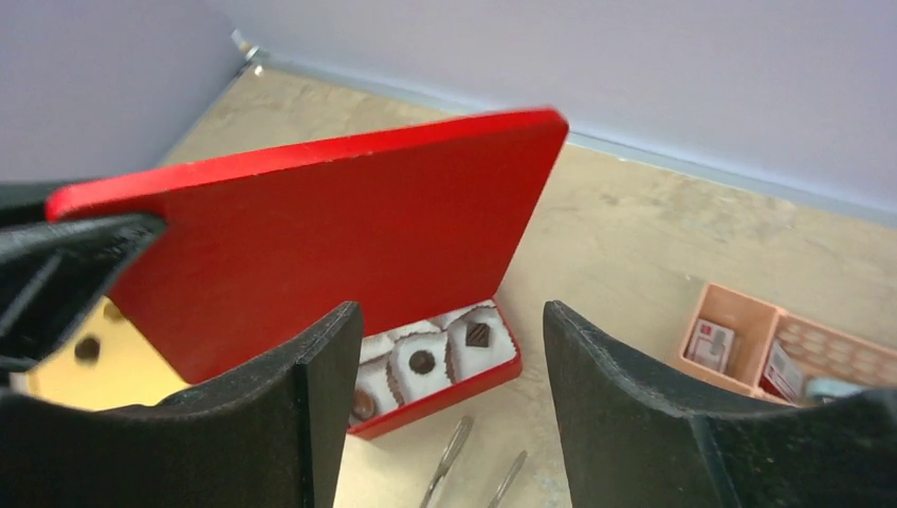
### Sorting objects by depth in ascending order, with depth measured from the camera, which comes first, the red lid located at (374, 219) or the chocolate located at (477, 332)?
The red lid.

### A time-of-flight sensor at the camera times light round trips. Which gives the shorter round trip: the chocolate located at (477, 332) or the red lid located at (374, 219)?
The red lid.

